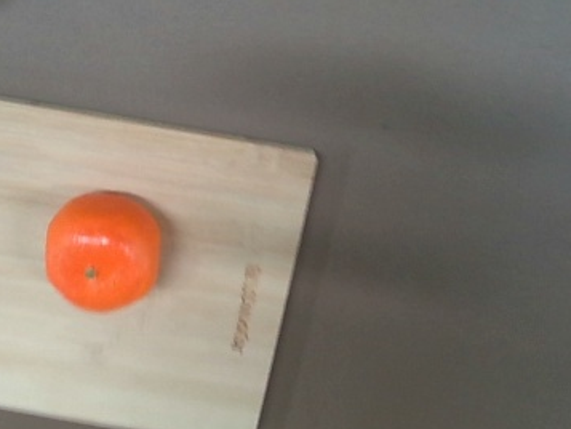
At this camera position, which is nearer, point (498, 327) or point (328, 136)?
point (328, 136)

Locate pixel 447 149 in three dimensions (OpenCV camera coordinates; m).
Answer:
(0.105, -0.042, 0.423)

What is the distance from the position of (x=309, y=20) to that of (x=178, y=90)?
9.3 cm

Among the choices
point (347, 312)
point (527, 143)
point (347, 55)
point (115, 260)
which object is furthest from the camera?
point (347, 312)

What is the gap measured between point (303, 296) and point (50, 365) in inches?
7.76

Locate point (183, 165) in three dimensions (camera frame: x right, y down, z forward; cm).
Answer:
(-6.7, -3.2, 40.2)

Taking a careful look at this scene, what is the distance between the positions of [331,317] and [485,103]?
0.589ft

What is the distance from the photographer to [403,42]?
398mm

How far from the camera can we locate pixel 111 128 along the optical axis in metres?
0.391

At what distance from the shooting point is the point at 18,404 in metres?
0.459

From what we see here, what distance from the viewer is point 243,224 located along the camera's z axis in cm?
41.9

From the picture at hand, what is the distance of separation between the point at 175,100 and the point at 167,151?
3.4 centimetres

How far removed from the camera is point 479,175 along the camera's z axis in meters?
0.430

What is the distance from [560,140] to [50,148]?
0.333 meters

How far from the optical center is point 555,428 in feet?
1.650

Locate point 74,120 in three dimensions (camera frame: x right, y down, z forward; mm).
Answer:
(-136, -60, 388)

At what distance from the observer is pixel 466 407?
1.614ft

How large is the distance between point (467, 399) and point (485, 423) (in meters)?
0.028

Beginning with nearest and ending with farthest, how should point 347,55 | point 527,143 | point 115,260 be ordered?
point 115,260
point 347,55
point 527,143

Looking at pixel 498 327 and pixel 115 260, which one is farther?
pixel 498 327

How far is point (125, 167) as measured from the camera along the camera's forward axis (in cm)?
40.0

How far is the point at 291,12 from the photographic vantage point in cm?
38.8

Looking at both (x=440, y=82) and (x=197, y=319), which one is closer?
(x=440, y=82)
